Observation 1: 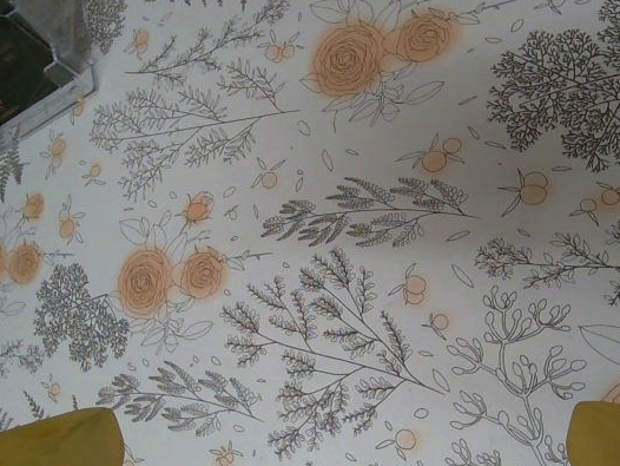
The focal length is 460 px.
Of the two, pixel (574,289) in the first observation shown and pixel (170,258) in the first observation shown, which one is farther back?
Pixel (170,258) in the first observation shown
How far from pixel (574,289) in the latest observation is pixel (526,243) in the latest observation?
0.027 metres
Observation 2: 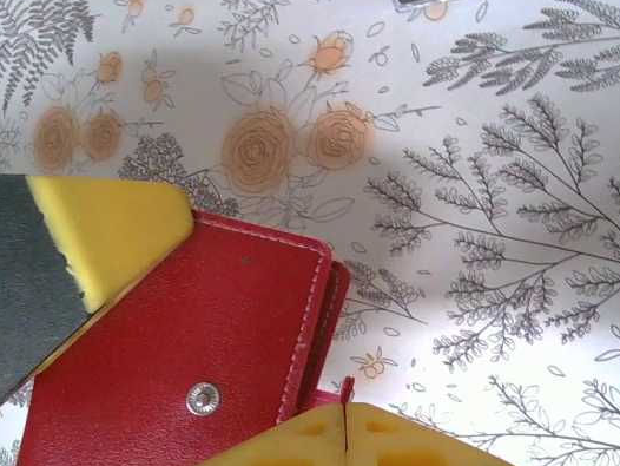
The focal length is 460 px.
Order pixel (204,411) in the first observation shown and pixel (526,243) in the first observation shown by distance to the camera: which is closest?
Pixel (526,243) in the first observation shown
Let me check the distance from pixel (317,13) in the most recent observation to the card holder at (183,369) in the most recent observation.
0.165 metres
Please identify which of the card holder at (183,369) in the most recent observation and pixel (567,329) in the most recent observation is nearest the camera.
The card holder at (183,369) in the most recent observation
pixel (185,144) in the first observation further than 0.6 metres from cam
No
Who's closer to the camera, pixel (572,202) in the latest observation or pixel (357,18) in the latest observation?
Pixel (572,202) in the latest observation
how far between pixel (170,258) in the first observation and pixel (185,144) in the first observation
0.070 metres
